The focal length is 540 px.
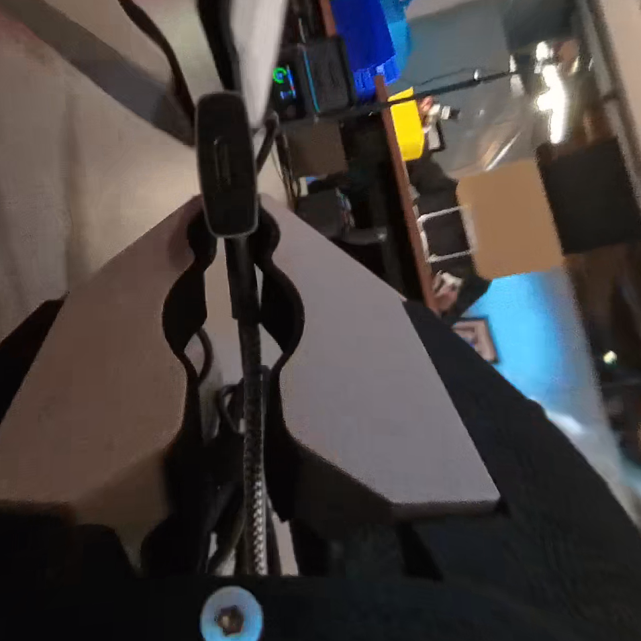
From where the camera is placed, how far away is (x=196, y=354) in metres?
0.238

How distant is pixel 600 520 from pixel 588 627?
0.042ft

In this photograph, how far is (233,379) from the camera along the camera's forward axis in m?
0.285

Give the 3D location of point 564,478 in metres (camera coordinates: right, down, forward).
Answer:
(0.029, 0.019, 0.076)

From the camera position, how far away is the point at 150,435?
0.072 m

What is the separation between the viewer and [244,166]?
0.301 feet

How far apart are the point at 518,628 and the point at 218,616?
2.8 centimetres

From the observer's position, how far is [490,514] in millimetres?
71

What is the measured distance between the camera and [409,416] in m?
0.080

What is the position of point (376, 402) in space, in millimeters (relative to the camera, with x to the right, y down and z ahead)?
(7, 11, 81)

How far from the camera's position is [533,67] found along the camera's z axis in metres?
1.650

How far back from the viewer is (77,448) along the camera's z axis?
0.069 metres

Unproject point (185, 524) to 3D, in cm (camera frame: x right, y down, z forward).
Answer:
(-4.7, 6.6, 18.4)

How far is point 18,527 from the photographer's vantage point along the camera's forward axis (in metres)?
0.061
